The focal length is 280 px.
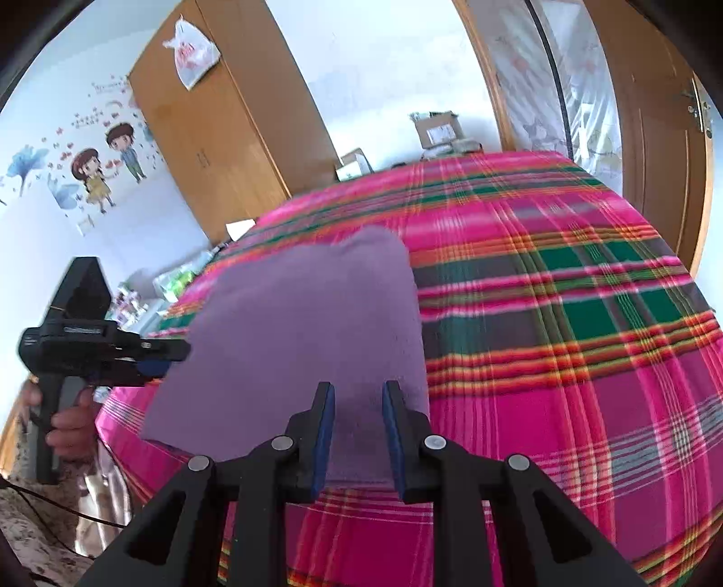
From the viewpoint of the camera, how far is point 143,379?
0.219 m

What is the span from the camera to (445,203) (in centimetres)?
34.3

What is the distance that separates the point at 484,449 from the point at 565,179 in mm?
415

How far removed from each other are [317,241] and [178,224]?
1.556m

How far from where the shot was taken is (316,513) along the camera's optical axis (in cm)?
12.1

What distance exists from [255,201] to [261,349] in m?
1.301

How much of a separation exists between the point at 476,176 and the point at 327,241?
10.87 inches

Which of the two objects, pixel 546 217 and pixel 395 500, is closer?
pixel 395 500

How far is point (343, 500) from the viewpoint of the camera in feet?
0.405

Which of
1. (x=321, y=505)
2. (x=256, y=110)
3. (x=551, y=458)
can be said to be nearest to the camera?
(x=551, y=458)

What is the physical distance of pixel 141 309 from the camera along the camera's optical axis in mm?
988

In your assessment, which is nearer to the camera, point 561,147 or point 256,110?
point 256,110

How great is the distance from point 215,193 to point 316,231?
1252mm

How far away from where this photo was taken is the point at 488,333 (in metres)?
0.170

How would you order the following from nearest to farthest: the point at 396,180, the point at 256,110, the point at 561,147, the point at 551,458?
the point at 551,458 < the point at 396,180 < the point at 256,110 < the point at 561,147

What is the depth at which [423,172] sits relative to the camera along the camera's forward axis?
1.623 ft

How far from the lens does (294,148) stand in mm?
1157

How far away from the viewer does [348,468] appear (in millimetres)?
110

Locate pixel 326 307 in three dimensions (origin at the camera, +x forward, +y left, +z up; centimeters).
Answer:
(17.8, 2.1, 0.6)

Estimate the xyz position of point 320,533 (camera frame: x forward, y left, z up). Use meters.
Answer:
(0.111, 0.020, -0.113)

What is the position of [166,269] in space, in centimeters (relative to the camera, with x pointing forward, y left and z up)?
(137.9, 117.2, 28.9)

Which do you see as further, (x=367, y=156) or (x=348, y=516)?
(x=367, y=156)
